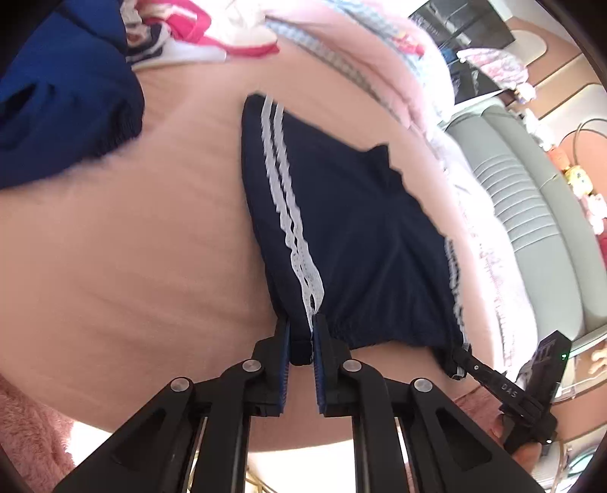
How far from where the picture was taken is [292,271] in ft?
0.454

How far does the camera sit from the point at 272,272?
140mm

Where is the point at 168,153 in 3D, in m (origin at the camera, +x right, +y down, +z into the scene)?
(-0.110, -0.087, 0.155)

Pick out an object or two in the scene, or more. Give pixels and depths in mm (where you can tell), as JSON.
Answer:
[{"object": "pink bed sheet", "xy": [152, 247], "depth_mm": 126}, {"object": "blue garment", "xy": [65, 95]}]

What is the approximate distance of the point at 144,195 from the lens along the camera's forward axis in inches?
5.25

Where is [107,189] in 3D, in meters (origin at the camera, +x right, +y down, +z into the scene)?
(-0.138, -0.049, 0.116)

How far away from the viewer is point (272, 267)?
14.1 cm

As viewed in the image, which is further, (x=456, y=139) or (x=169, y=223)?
(x=456, y=139)

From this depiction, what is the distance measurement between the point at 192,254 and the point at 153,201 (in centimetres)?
4.9

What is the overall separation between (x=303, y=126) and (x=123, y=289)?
248 millimetres

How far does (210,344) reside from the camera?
4.94 inches

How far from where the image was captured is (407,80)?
53.7 cm

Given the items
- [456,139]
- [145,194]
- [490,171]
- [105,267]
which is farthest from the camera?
[456,139]

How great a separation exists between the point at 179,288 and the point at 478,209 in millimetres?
940

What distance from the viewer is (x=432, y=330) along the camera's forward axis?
221 mm

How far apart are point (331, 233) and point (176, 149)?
15.3 centimetres

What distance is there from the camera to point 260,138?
191 millimetres

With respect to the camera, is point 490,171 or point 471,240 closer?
point 471,240
